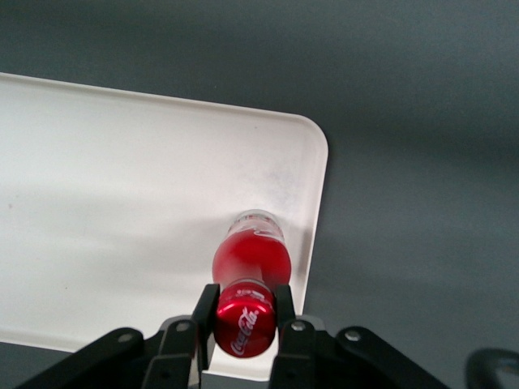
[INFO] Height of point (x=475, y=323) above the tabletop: 0.0 centimetres.
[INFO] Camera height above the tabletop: 30.9 centimetres.
